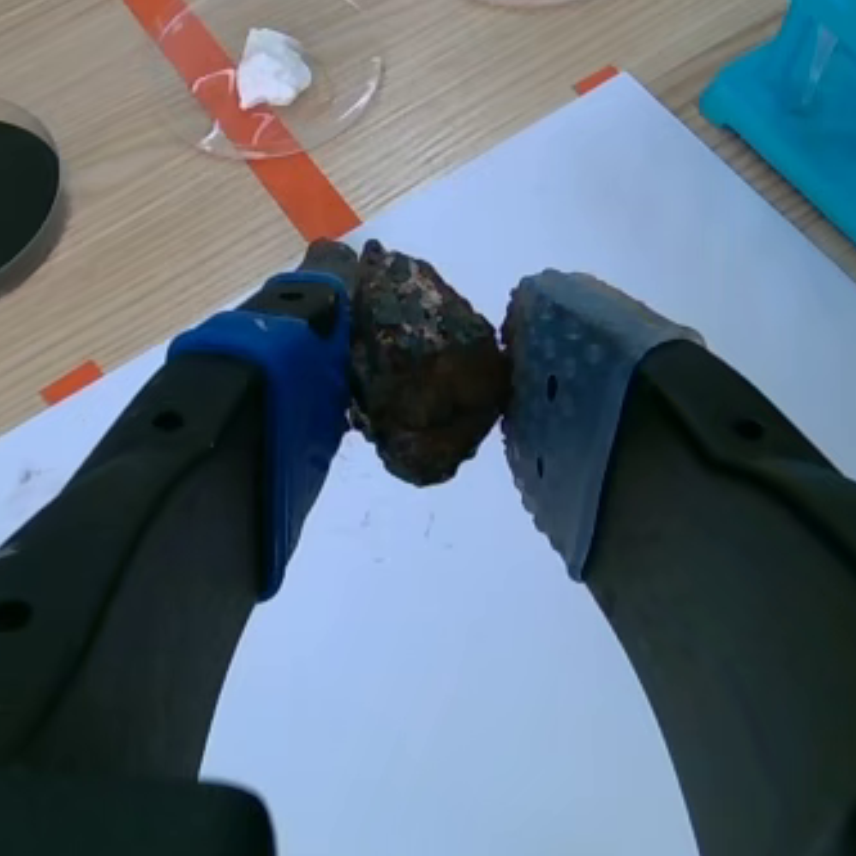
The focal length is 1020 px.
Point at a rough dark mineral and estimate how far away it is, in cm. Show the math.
Position in the image: (412, 350)
Edge pixels: (385, 247), (454, 473)
Span in pixels = √((454 - 385)² + (473 - 247)²) = 236 px
True span ≈ 3.5 cm
Distance = focal length · true span / span in pixels = 1020 · 3.5 / 236 = 15.1 cm
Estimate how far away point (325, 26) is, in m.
0.397
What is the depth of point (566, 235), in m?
0.343
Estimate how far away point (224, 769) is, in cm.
26.9
